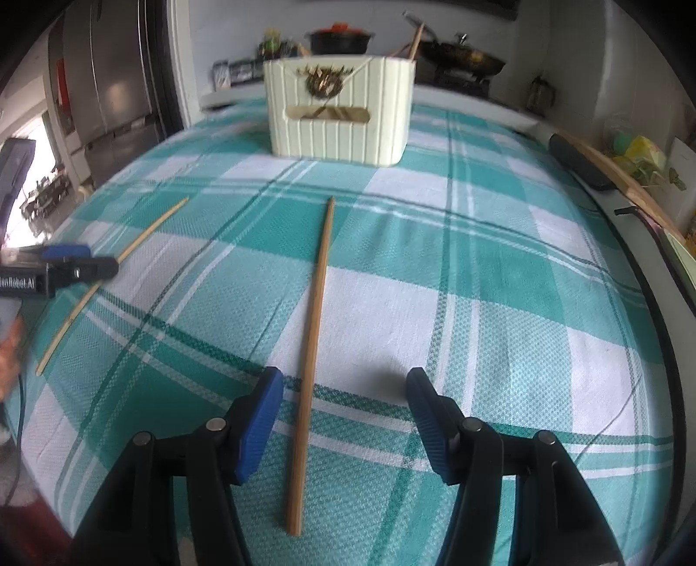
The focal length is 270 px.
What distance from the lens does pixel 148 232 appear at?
201 millimetres

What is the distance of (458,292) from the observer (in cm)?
15.6

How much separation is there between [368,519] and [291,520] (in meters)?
0.032

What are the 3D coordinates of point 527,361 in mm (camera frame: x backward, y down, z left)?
(-125, 34, -106)

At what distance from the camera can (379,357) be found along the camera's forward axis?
0.428 ft

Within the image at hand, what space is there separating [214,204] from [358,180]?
0.141m

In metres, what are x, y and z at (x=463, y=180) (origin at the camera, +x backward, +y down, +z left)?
(-0.255, -0.134, -0.135)

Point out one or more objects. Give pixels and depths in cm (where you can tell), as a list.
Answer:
- dark pot (342, 39)
- wok (460, 59)
- darker chopstick (315, 330): 13.7 cm
- steel fridge (113, 87)

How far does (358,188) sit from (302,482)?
229 mm

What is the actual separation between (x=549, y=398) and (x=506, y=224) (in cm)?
16.2

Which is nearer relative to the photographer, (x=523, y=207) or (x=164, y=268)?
(x=164, y=268)

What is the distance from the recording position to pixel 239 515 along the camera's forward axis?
0.080 metres

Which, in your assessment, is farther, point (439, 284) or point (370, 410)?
point (439, 284)

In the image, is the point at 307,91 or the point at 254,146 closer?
the point at 307,91

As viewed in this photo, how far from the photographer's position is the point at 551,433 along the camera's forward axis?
0.194 feet

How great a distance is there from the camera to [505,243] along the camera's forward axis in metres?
0.189

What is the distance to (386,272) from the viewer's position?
0.545ft

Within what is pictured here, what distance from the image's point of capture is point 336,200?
0.219 m
